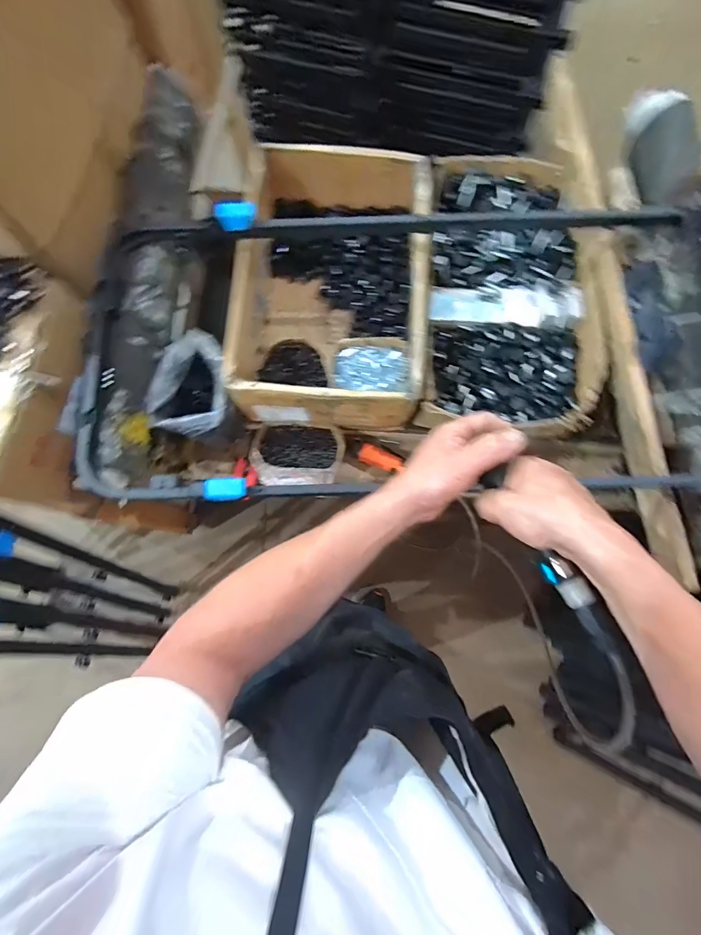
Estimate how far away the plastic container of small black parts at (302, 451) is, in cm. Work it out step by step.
Edge pixels: (248, 453), (343, 458)
Physical span ≈ 19.5 cm
Span in the image = √((343 - 248)² + (458 - 453)²) = 95 px
Focal length ≈ 400 px
Distance = focal length × physical span / span in the image = 400 × 19.5 / 95 = 82.1 cm
